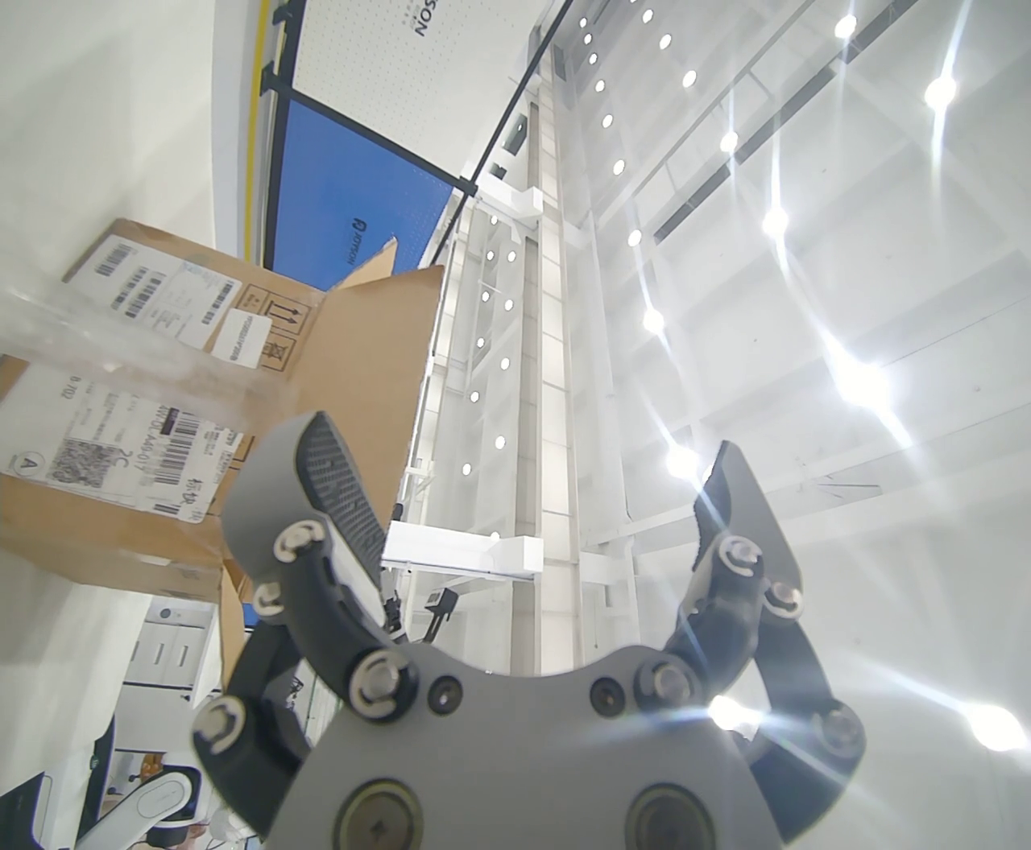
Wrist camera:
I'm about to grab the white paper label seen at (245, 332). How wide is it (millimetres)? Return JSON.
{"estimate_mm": 31}
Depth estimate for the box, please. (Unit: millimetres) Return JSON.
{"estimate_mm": 282}
